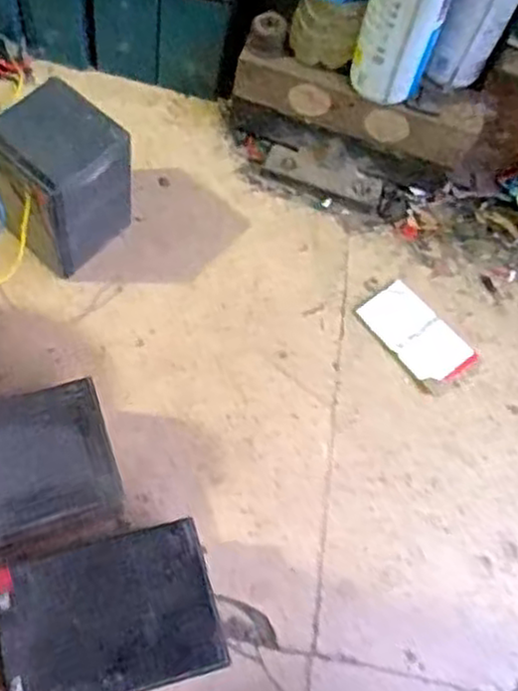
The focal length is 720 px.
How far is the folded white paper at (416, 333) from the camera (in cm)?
71.7
